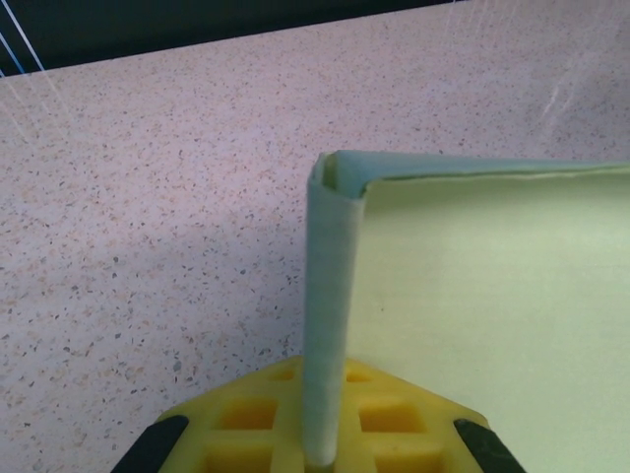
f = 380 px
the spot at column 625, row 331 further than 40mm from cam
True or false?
true

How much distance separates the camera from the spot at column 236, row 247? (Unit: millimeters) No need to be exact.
239mm

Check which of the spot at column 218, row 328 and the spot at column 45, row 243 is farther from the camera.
the spot at column 45, row 243

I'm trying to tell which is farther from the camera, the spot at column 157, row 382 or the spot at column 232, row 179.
the spot at column 232, row 179

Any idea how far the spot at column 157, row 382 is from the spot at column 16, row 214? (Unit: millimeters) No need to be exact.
169mm

